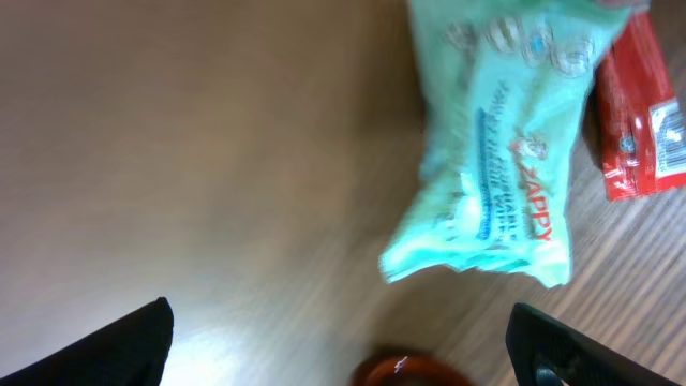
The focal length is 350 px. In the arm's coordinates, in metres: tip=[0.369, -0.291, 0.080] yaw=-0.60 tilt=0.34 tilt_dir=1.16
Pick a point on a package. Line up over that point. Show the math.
Package: at (641, 117)
Spot straight below the gripper: (350, 243)
Error right in the image ≈ 0.125 m
Error up in the image ≈ 0.063 m
Image right, in the arm's axes = (cos(yaw), sin(yaw)) = (cos(-0.60), sin(-0.60)) = (0.825, -0.565)
Image up, in the arm's axes = (-sin(yaw), cos(yaw)) = (0.565, 0.825)
Move = error right × image right + error up × image up = 0.125 × (0.825, -0.565) + 0.063 × (0.565, 0.825) = (0.139, -0.019) m
Goal = tip + move = (0.369, -0.291) + (0.139, -0.019) = (0.508, -0.310) m
Distance to move = √(0.139² + (-0.019)²) = 0.140 m
Already lined up (within 0.02 m)? 0.140 ≥ 0.02, so no
